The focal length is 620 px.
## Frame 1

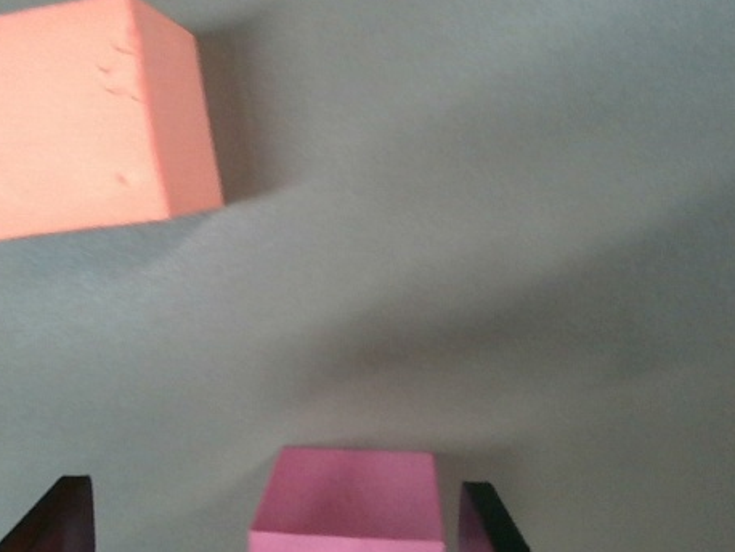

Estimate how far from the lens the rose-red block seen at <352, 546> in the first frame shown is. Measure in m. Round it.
Roughly 0.19m.

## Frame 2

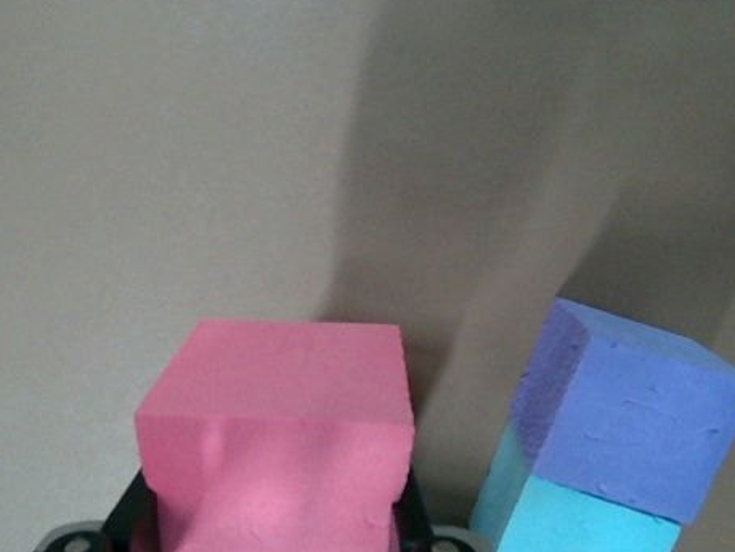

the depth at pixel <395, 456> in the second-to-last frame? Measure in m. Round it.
It's about 0.24m away.

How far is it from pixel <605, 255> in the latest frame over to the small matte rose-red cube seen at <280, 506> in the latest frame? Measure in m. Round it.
I get 0.19m.

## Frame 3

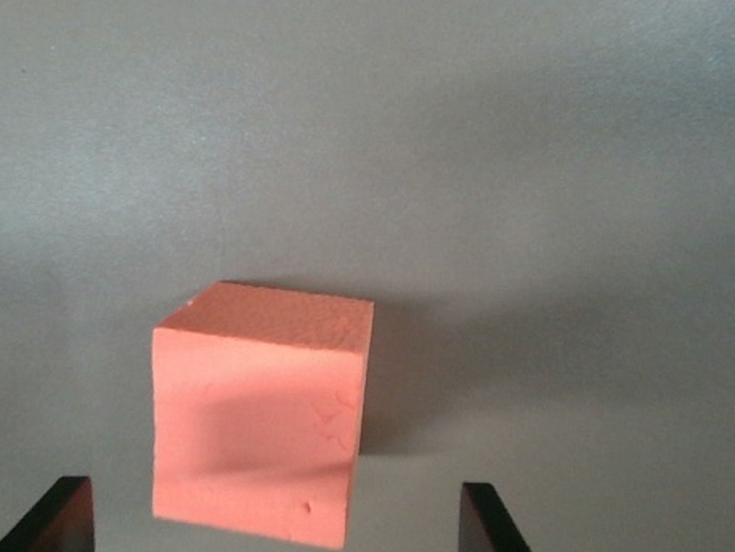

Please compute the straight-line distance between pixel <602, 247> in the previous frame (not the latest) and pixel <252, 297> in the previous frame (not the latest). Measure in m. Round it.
That's roughly 0.15m.

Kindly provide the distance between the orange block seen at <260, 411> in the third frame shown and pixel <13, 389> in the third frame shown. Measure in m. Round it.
It comes to 0.14m.

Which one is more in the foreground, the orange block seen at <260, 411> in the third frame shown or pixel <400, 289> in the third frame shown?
The orange block seen at <260, 411> in the third frame shown is closer to the camera.

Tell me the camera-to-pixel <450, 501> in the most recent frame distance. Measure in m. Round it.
Close to 0.24m.

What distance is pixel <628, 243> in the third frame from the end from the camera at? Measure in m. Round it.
I'd say 0.23m.

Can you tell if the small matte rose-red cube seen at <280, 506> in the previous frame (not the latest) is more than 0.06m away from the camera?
yes

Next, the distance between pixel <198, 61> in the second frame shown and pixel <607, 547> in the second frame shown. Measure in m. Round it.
About 0.25m apart.

